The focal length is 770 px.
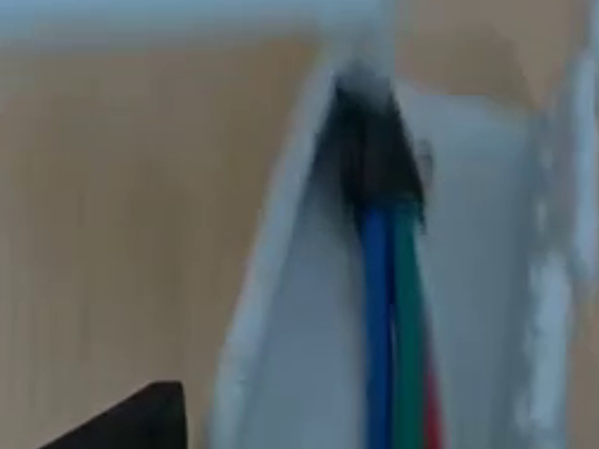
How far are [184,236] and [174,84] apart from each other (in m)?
0.040

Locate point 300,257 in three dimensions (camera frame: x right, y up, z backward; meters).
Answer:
(0.000, -0.007, -0.157)

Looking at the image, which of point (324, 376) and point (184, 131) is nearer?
point (324, 376)

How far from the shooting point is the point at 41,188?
167mm

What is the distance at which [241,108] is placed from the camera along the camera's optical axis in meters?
0.179

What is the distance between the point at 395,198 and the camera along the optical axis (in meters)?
0.156

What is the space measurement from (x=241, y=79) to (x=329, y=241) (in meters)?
0.048

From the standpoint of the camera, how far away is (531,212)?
0.168m

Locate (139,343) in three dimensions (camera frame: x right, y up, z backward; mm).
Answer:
(-31, -23, -151)

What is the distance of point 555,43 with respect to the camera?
0.629 feet

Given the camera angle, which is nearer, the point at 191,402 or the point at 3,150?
the point at 191,402

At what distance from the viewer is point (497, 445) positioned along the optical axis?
14.3 cm

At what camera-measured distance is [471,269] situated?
0.526 feet

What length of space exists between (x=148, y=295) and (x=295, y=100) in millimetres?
57

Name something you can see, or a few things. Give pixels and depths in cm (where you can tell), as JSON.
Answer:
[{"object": "slotted channel", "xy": [288, 362], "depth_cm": 14.8}, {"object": "cables", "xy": [395, 440]}]

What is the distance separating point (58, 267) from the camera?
0.158 m
